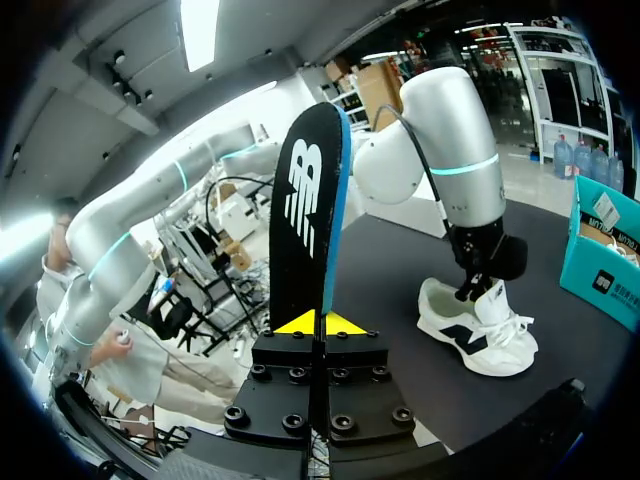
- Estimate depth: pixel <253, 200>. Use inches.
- About 112.4 in.
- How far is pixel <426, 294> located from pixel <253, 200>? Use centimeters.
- About 281.0 cm.
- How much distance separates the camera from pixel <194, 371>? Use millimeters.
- About 787 mm.
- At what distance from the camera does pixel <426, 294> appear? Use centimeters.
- About 36.1 cm.
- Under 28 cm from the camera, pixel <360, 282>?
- No.
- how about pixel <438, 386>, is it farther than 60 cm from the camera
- No.
